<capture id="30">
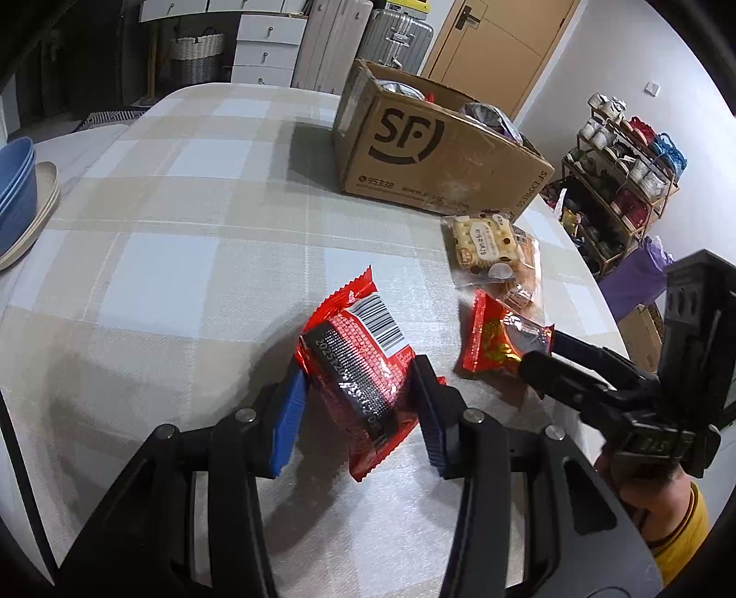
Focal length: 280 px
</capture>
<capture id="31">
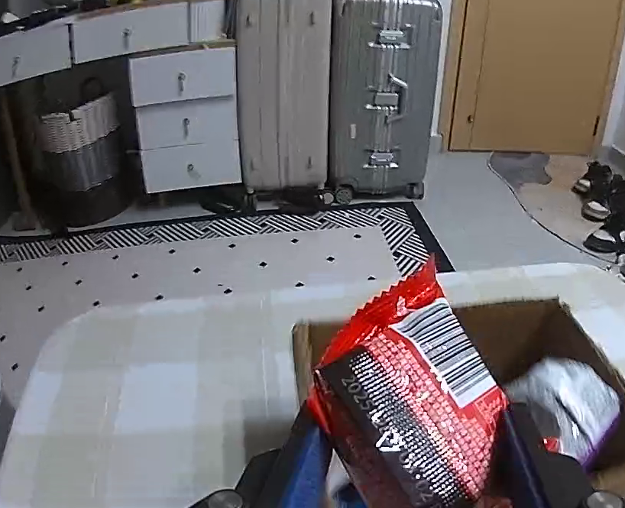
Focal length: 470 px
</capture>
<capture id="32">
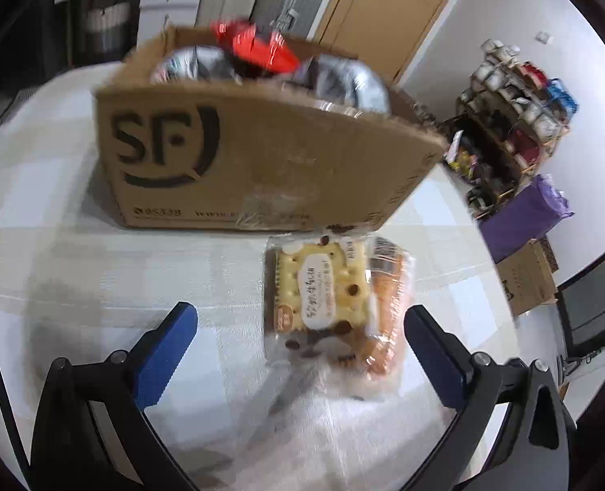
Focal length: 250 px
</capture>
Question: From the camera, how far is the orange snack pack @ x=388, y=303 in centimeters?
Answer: 17.7

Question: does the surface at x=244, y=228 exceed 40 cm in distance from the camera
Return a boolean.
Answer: False

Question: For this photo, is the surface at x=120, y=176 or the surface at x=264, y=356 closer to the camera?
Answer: surface at x=120, y=176

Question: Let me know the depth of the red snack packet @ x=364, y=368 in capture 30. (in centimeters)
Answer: 10.6

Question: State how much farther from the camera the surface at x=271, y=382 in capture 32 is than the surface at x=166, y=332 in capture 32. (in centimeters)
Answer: 7.0

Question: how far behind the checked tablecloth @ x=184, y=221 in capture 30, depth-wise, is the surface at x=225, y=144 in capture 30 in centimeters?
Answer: 6.9

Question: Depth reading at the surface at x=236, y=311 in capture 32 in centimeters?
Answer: 16.7

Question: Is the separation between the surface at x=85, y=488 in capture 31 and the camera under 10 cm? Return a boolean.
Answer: False

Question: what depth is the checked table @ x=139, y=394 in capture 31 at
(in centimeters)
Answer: 38.9

